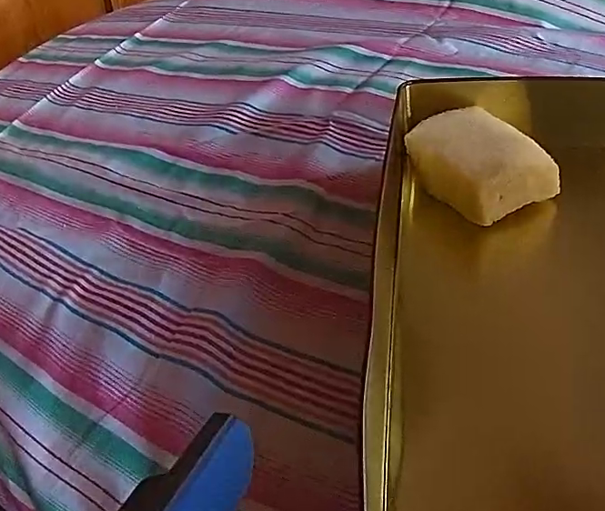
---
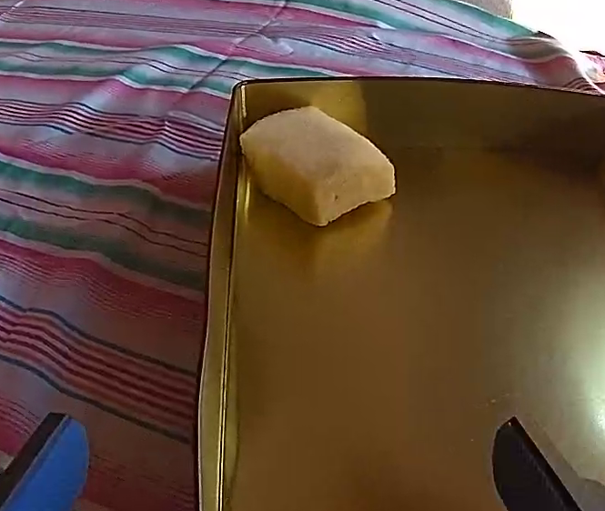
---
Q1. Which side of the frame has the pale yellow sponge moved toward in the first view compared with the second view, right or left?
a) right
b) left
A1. a

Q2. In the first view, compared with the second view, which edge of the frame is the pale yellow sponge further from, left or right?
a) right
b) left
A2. b

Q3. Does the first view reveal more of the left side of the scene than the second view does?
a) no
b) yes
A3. b

